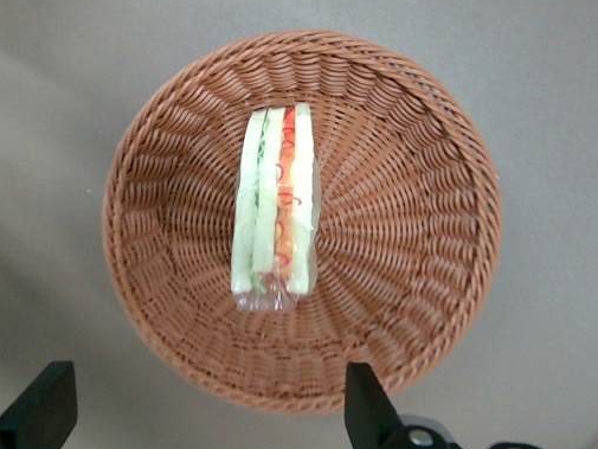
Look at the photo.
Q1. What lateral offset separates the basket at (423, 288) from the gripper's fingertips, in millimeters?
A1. 157 right

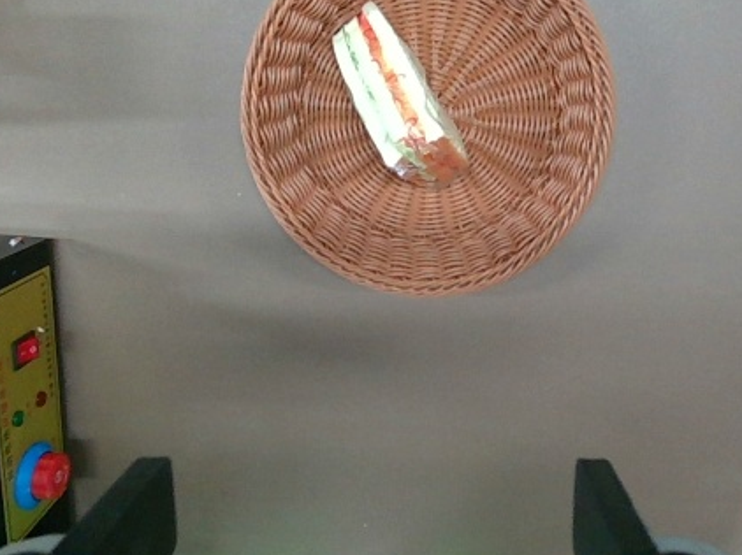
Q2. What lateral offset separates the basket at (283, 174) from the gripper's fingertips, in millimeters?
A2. 107 left

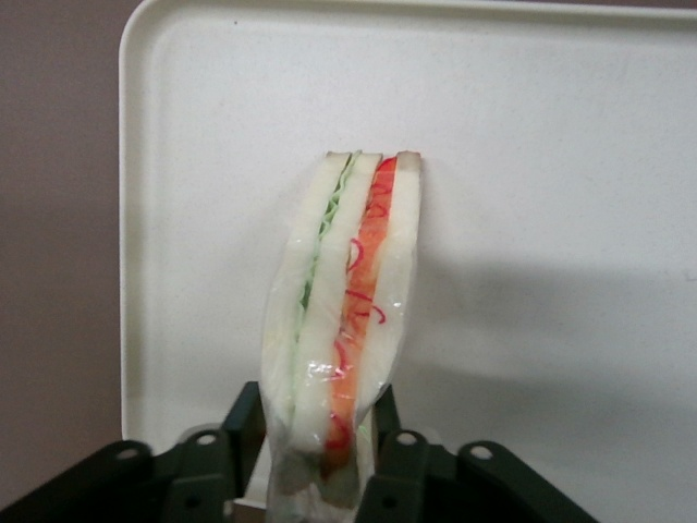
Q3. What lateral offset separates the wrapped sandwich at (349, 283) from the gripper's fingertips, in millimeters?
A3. 11 right

